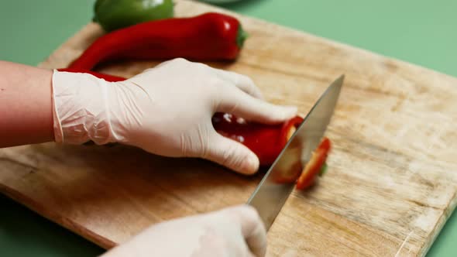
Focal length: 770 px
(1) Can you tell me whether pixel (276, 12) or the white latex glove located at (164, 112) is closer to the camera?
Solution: The white latex glove located at (164, 112).
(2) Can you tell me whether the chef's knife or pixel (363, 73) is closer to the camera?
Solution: The chef's knife.
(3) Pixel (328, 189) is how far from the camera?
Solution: Roughly 682 millimetres.
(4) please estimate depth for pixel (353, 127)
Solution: Roughly 723 millimetres.
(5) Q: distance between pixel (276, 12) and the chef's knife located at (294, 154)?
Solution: Roughly 304 millimetres.
